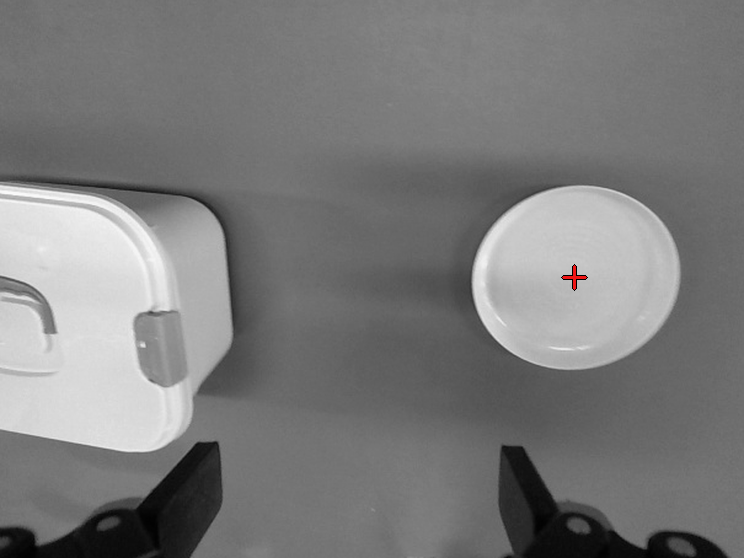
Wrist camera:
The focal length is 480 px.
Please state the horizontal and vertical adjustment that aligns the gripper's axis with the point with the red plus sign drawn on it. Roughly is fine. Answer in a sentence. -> Pointing the fingers straight at the point with the red plus sign drawn on it calls for a shift of 185 mm to the right and 31 mm up.
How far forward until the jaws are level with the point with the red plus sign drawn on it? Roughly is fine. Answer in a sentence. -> To be level with the point with the red plus sign drawn on it, the gripper must still advance 298 mm.
